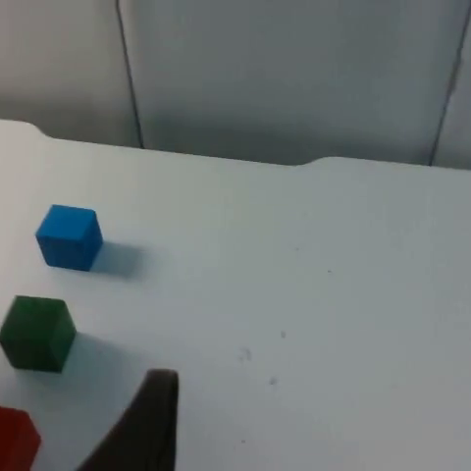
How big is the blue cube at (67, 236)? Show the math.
Actual span ~ 7.1 cm
Edges: (37, 232), (101, 242)
Span in pixels = sqrt((101 - 37)**2 + (242 - 232)**2) = 65 px
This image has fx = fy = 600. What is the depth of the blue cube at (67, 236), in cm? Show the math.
Depth = focal length * actual span / span in pixels = 600 * 7.1 / 65 = 65.5 cm
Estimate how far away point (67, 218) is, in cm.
63.9
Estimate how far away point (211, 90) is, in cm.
80.1
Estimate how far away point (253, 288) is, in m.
0.627
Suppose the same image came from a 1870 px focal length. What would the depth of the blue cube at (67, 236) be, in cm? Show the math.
Depth = focal length * actual span / span in pixels = 1870 * 7.1 / 65 = 204.3 cm
